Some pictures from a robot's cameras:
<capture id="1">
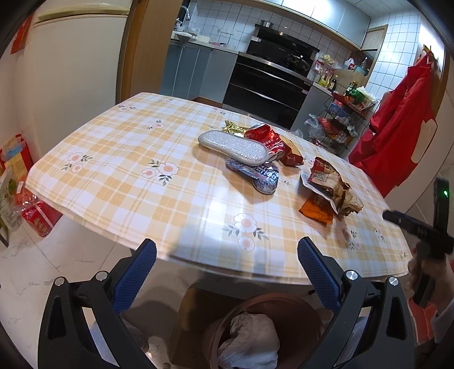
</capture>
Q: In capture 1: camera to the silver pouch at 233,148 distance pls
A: Approximately 359 millimeters.
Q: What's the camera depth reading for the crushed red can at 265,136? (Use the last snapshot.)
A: Approximately 417 millimeters.
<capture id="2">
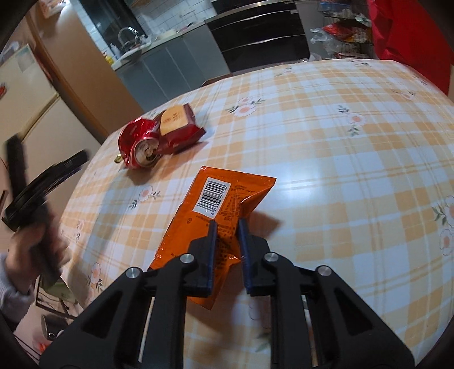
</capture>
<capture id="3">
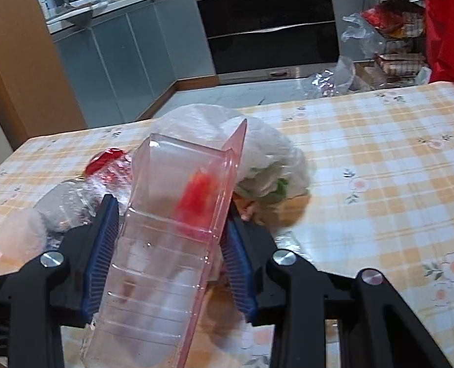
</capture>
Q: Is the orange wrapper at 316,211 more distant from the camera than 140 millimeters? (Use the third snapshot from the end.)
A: Yes.
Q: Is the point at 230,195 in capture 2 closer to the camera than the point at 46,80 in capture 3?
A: Yes.
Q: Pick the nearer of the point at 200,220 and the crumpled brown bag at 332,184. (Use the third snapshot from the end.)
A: The point at 200,220.
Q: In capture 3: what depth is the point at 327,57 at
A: Approximately 1821 millimeters.
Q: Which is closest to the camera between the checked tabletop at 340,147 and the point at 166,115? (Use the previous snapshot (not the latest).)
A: The checked tabletop at 340,147.
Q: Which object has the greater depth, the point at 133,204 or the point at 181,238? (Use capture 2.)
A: The point at 133,204.
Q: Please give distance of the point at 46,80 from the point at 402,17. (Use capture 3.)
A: Approximately 1541 millimeters.
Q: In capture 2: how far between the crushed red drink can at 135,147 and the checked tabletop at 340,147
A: Approximately 285 millimeters.
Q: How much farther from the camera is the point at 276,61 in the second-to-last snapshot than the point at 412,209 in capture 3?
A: 1130 millimeters.
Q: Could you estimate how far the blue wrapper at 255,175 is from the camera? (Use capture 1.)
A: Approximately 329 millimeters.
